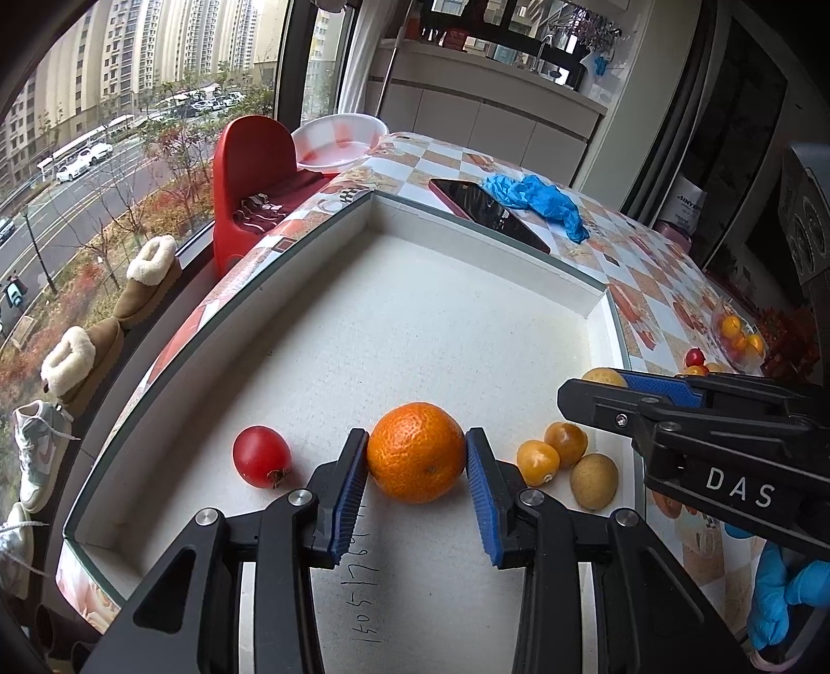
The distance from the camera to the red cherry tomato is 9.9 centimeters.
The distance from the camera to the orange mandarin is 9.8 centimeters.
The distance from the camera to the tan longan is 12.7 centimeters.
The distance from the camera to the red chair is 68.1 centimeters.
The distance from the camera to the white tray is 19.2 centimeters.
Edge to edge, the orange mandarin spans 3.5 centimeters.
